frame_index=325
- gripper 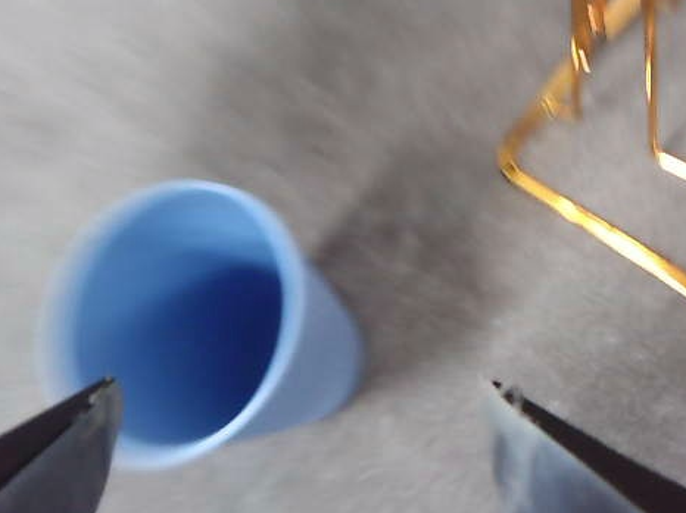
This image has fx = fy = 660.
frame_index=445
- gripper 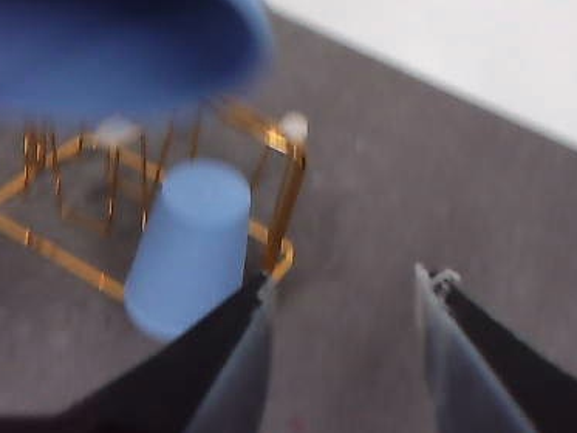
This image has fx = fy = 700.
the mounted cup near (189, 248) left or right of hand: Left.
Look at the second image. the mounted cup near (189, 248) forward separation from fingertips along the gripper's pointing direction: 27 cm.
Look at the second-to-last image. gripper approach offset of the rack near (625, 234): 13 cm.
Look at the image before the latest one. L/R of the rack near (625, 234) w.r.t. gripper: Right.
